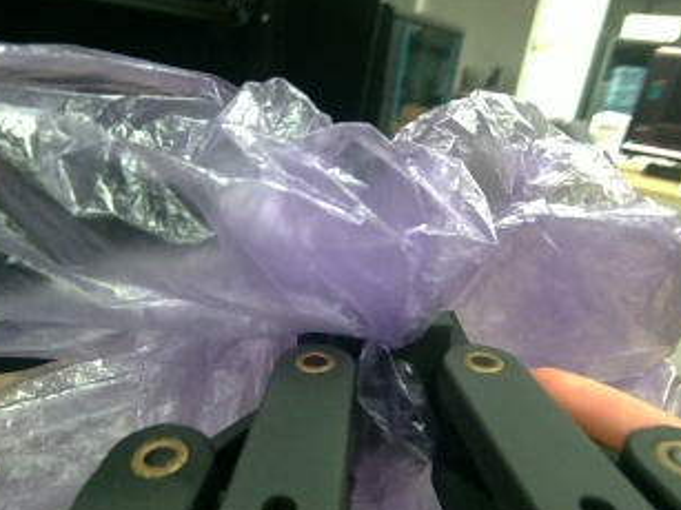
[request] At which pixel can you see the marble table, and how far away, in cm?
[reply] I can't find the marble table in this picture.
[request] Please tell me the depth of the bag seen at [395, 400] as seen from the camera. (in cm)
[reply] About 8.2 centimetres.
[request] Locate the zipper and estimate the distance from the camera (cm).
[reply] I can't spot any zipper.
